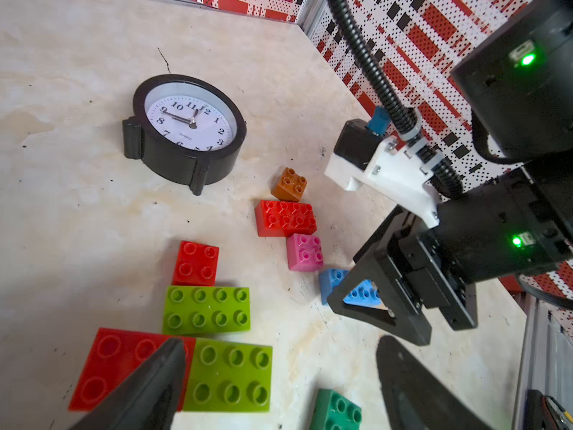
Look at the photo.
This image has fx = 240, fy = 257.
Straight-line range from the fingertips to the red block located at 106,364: 9 centimeters.
